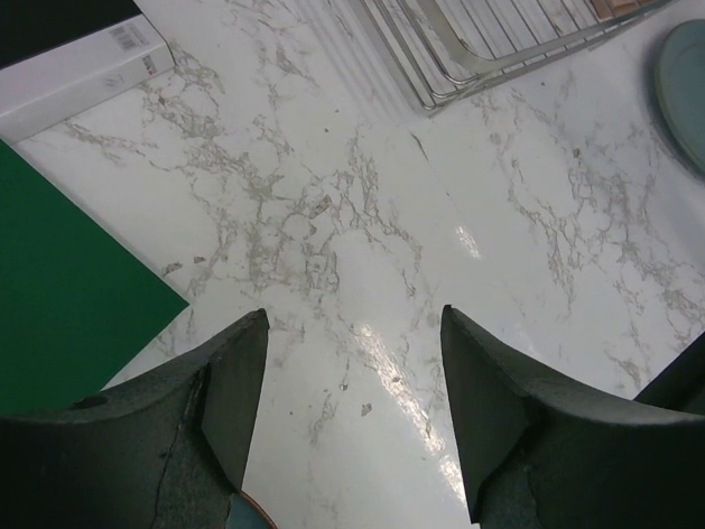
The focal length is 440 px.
Operator: For this image, determine the depth of pixel <234, 424>. Report lengths in meters. Format: JSON
Robot: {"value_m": 0.110}
Operator: For this image, determine the depth of pixel <85, 205>. Report lengths in meters. Format: JSON
Robot: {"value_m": 0.323}
Operator: For this image, determine the depth of pixel <448, 458>. Report lengths in meters. Format: JSON
Robot: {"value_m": 0.351}
Operator: For this image, determine the depth of pixel <56, 62>. Report lengths in meters. Format: JSON
Robot: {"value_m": 0.323}
